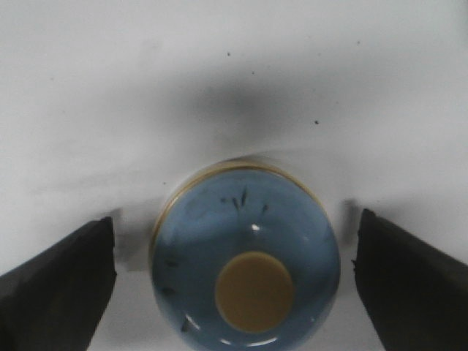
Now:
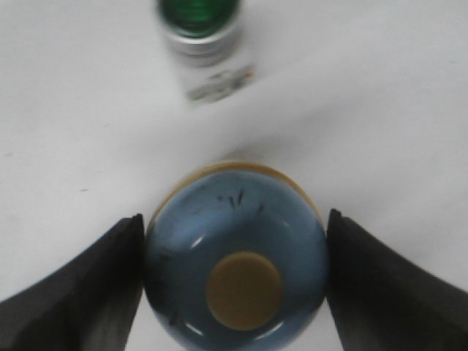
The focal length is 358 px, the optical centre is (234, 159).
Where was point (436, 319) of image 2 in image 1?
on the gripper
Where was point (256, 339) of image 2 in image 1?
moved
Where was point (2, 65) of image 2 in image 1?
out of view
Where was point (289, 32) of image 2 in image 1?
out of view
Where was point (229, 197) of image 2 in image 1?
moved
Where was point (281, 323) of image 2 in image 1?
moved
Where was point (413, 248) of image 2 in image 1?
out of view
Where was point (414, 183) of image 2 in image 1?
out of view
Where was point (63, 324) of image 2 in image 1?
on the gripper
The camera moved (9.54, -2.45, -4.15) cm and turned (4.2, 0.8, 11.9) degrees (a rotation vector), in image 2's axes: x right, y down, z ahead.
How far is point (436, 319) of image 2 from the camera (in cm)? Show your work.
In image 1: it moves with the camera, so can't triangulate
Depth ≈ 6.6 cm
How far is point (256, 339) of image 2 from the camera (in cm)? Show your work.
In image 1: it moved, so can't triangulate
Depth ≈ 9.2 cm
